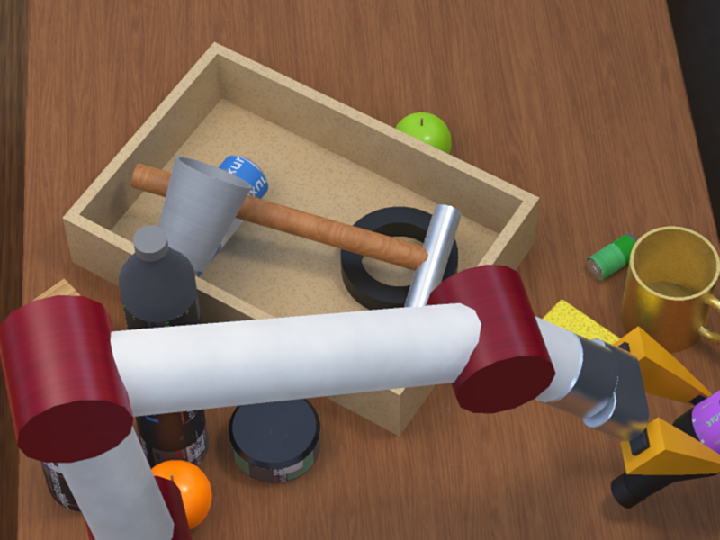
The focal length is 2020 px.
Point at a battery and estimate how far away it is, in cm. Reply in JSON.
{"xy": [611, 257], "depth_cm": 197.4}
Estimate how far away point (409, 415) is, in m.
1.892
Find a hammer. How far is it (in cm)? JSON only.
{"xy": [345, 234], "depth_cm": 193.8}
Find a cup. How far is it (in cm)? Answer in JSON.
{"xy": [201, 209], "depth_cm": 187.9}
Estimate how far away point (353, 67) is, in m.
2.147
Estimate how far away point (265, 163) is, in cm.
207.2
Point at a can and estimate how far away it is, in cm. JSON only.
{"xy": [275, 439], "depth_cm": 185.2}
